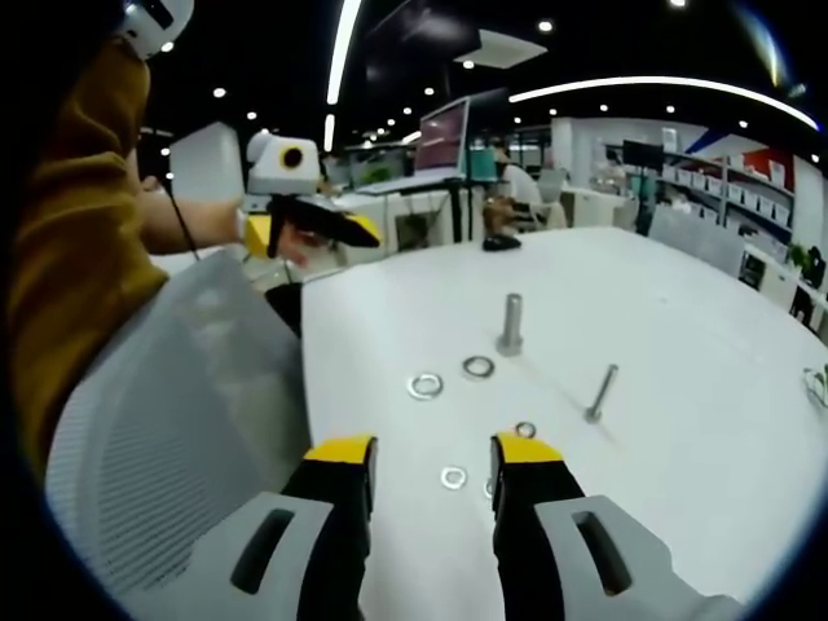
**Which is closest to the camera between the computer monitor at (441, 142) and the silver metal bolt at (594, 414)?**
silver metal bolt

